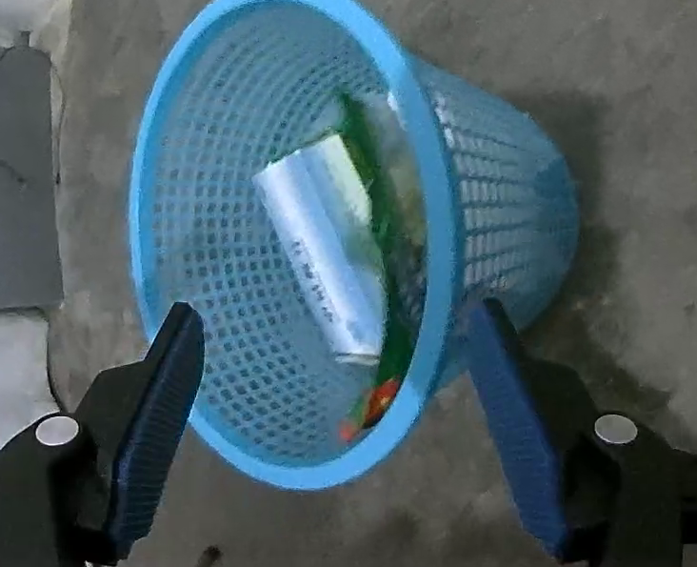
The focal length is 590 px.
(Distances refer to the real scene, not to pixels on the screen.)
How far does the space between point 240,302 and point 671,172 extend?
0.960 feet

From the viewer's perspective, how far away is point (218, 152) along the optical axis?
365mm

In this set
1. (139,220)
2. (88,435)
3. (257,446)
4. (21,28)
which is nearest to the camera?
(88,435)

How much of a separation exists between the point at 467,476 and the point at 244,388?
235mm

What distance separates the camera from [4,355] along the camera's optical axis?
115.4 centimetres

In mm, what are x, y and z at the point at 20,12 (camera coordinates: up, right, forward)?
(555, -716, 1029)

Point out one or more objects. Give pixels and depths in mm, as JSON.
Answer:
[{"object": "box", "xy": [321, 243], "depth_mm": 312}, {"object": "green bag", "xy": [385, 205], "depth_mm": 301}]

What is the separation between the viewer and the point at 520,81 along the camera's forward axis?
40.0 cm

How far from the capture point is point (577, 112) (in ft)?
1.227

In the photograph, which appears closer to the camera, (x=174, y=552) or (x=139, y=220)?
(x=139, y=220)

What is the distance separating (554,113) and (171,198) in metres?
0.268

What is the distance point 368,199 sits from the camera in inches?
11.96

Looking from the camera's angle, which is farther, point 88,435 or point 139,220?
point 139,220

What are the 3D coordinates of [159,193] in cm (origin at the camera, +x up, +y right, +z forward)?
(5.4, -12.0, 35.6)

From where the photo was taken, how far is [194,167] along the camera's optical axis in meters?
0.362

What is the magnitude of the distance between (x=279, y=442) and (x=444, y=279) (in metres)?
0.155

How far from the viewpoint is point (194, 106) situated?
34.0cm

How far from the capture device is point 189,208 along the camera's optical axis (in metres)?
0.368
